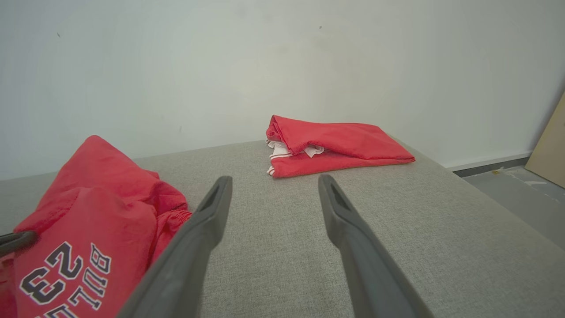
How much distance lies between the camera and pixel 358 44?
0.53 m

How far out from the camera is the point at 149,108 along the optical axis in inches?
20.54

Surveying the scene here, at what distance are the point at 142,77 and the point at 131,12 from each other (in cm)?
12.9

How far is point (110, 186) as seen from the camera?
216 millimetres

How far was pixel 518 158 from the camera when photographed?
2.680 feet

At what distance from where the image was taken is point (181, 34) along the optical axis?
46.3 centimetres

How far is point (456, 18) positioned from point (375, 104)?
291 millimetres

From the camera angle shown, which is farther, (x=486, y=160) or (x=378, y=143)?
(x=486, y=160)

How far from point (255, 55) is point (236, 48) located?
0.05 m

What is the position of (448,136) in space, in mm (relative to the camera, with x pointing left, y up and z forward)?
(-557, 132, 713)

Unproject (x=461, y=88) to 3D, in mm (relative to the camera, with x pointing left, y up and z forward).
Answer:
(-544, 265, 637)

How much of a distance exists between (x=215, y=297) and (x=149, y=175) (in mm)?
155

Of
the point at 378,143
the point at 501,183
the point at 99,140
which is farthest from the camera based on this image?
the point at 501,183

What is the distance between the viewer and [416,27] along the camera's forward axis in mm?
534

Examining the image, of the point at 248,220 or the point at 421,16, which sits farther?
the point at 421,16

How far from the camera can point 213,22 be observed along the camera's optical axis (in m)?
0.46

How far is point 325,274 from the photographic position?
0.605 feet
